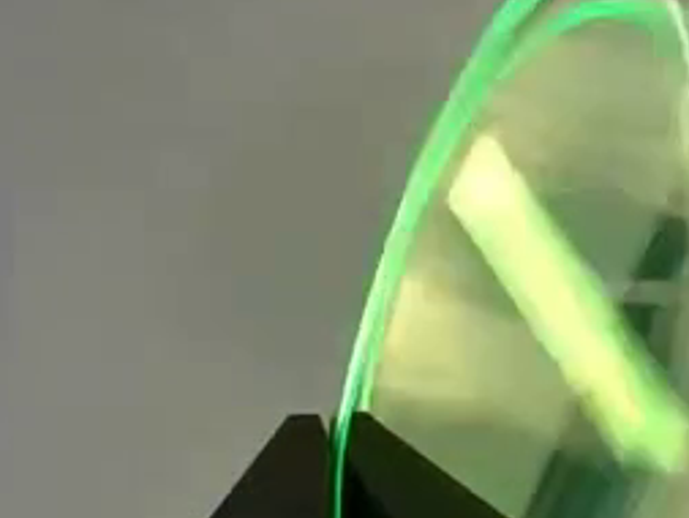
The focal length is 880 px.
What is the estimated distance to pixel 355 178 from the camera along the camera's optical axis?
0.173 metres

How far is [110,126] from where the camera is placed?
0.432 feet

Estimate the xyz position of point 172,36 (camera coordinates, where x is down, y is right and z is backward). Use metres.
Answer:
(-0.035, -0.027, -0.139)

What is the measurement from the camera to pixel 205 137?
0.146 meters

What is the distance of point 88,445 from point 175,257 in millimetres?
33

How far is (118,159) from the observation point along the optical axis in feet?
0.436

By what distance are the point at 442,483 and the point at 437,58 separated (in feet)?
0.406

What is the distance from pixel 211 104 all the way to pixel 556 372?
0.077 meters

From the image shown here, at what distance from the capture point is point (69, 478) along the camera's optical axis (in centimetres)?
13.0

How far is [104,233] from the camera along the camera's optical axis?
13.2cm

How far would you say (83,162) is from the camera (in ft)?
0.421

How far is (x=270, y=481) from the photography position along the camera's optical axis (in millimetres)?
83

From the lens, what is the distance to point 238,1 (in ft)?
0.487

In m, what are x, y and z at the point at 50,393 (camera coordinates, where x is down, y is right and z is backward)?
(0.020, -0.044, -0.127)

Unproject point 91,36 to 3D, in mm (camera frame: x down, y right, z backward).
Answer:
(-33, -38, -128)

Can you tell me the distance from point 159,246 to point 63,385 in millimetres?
27

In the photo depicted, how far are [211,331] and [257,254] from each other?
1.6cm
